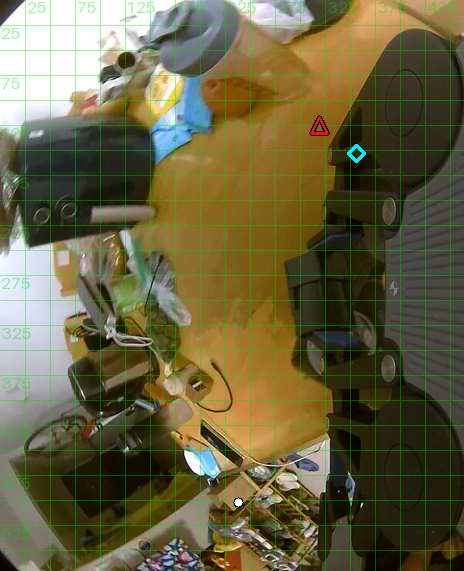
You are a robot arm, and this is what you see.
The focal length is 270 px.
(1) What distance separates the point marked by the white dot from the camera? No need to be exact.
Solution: 131 centimeters, roughly.
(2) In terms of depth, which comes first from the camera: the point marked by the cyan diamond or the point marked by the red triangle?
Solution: The point marked by the cyan diamond is nearer the lens.
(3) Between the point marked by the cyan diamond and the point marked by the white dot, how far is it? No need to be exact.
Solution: Estimated: 188 centimeters.
